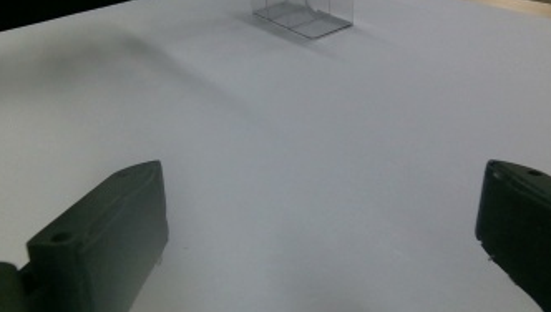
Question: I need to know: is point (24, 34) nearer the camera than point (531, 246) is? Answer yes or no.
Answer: No

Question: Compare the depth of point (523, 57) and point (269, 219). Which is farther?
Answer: Point (523, 57)

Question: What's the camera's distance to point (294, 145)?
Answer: 23.8 centimetres

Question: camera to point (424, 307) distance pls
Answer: 14.5 centimetres

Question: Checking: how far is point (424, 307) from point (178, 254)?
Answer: 11.7 centimetres

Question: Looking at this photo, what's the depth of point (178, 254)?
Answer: 18.3 centimetres

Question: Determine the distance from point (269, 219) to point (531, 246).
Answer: 13.5 centimetres

